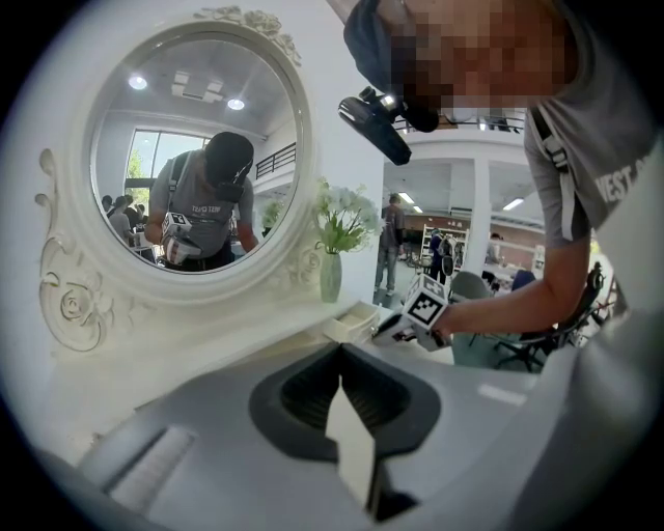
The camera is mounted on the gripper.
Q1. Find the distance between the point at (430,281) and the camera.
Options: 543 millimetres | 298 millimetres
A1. 298 millimetres

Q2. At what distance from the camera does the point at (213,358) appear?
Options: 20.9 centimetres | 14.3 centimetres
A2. 20.9 centimetres

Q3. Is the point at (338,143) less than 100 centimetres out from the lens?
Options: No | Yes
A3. Yes

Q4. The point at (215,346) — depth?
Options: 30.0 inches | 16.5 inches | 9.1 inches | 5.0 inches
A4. 9.1 inches

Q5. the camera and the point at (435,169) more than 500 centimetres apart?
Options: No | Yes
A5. No

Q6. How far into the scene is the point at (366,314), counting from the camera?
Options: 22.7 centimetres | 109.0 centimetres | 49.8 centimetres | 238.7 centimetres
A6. 49.8 centimetres

